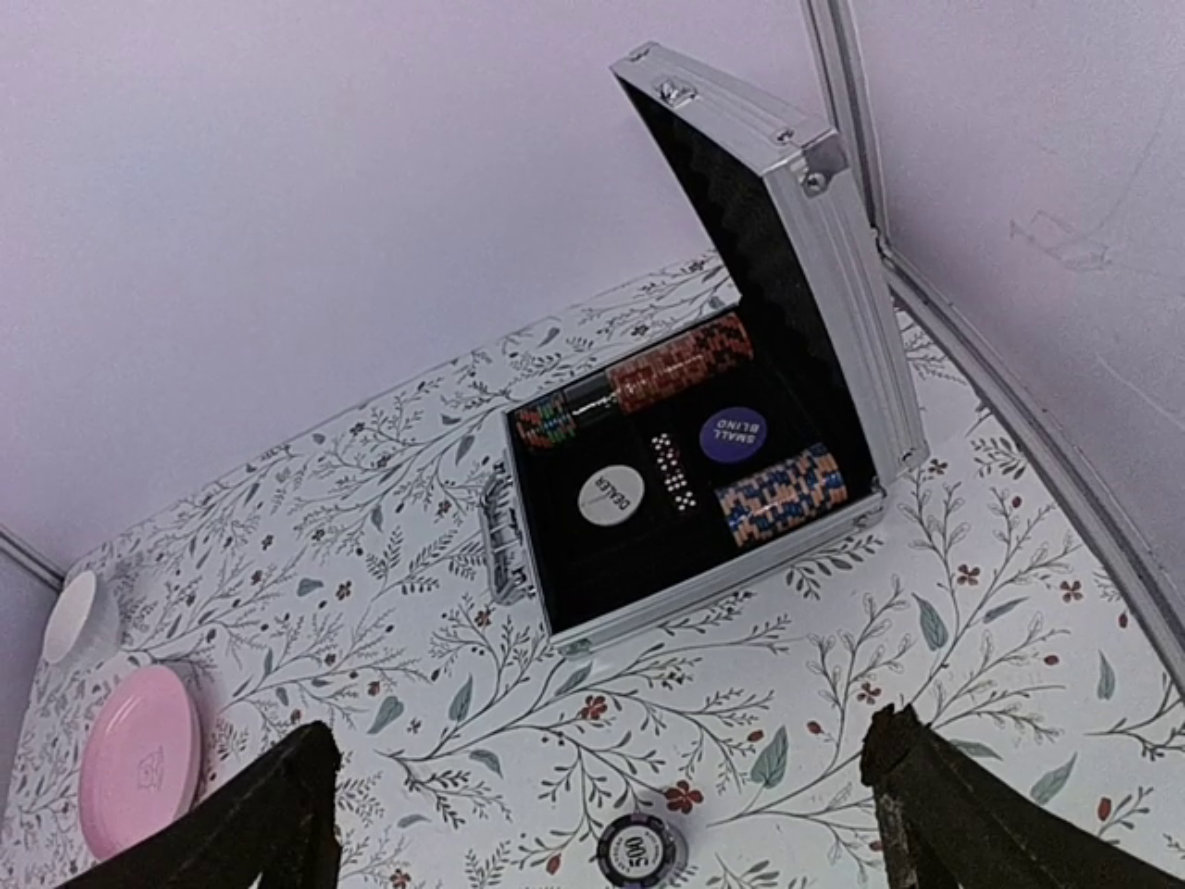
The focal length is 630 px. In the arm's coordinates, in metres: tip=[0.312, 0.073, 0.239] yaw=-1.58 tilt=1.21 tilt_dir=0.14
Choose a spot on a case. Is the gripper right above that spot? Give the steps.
Case: at (841, 454)
Spot straight below the gripper: (776, 851)
Offset right in the picture ≈ 0.073 m
Offset up in the picture ≈ 0.197 m
Picture right, in the arm's axes = (cos(yaw), sin(yaw)) = (cos(-1.58), sin(-1.58)) = (-0.009, -1.000)
Picture up, in the arm's axes = (-sin(yaw), cos(yaw)) = (1.000, -0.009)
Move = offset right * picture right + offset up * picture up = 0.073 * (-0.009, -1.000) + 0.197 * (1.000, -0.009) = (0.196, -0.075) m
Target = tip + move = (0.312, 0.073) + (0.196, -0.075) = (0.508, -0.002) m
Length of the move = sqrt(0.196^2 + (-0.075)^2) = 0.210 m
Lined up (within 0.02 m)? 0.210 >= 0.02, so no
